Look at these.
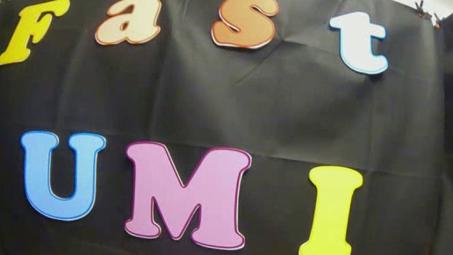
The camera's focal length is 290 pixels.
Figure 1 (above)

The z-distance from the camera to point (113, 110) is 80.8 centimetres.
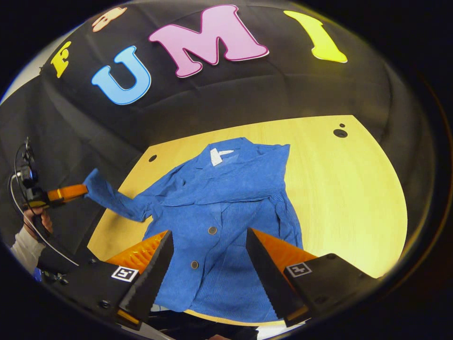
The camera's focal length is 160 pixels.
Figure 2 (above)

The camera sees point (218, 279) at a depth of 23.2 centimetres.
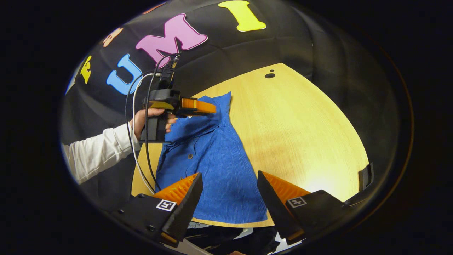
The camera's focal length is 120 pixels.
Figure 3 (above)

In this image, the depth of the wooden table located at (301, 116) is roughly 27.8 centimetres.
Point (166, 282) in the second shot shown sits 24.1 centimetres from the camera.
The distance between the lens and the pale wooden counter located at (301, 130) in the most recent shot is 25.7 centimetres.
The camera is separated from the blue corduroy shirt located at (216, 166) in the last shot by 30.8 centimetres.
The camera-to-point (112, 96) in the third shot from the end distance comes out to 81.5 centimetres.
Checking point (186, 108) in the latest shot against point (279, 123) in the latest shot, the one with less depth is point (186, 108) in the latest shot.
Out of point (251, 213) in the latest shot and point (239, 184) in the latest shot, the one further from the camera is point (239, 184) in the latest shot.
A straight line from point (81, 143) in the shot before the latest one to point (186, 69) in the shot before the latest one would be 100.7 centimetres long.
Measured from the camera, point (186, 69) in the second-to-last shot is 42.9 centimetres away.
